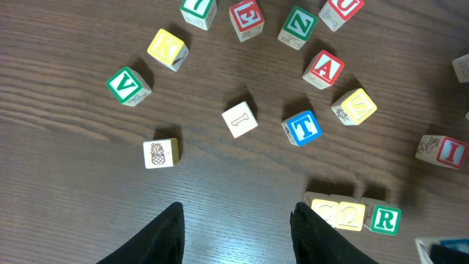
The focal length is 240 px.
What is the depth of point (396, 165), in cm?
29.0
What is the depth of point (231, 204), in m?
0.29
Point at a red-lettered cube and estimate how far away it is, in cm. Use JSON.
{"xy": [323, 70], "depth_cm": 25.7}
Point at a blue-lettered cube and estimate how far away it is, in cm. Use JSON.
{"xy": [302, 128], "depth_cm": 25.8}
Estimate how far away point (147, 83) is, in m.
0.28
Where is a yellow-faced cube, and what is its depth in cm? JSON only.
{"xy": [168, 50], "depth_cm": 25.4}
